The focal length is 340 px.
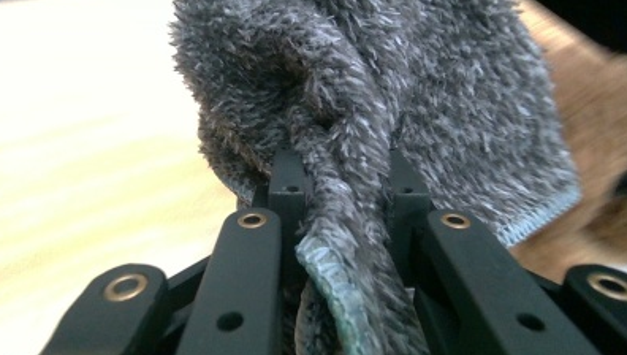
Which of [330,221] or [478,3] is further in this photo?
[478,3]

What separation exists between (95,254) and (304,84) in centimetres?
18.1

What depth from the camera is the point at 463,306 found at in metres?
0.059

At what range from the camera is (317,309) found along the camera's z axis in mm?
81

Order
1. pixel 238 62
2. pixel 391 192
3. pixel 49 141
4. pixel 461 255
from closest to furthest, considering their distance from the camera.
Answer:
pixel 461 255 → pixel 391 192 → pixel 238 62 → pixel 49 141

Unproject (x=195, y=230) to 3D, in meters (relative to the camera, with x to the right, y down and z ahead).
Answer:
(-0.077, 0.035, 0.224)

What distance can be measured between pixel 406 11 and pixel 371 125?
51 millimetres

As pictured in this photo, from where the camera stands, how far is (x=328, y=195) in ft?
0.283

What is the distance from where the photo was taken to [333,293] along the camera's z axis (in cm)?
7.2

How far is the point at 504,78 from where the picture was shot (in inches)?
4.99

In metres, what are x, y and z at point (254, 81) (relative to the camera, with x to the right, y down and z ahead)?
(-0.020, -0.032, 0.113)

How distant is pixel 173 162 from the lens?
0.249 meters

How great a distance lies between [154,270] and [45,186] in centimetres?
21.6

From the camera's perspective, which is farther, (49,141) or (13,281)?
(49,141)

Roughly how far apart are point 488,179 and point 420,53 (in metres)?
0.053

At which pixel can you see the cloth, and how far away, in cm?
(421, 119), 12.6 cm

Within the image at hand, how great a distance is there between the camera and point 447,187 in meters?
0.125

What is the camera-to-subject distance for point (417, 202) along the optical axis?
8.5cm
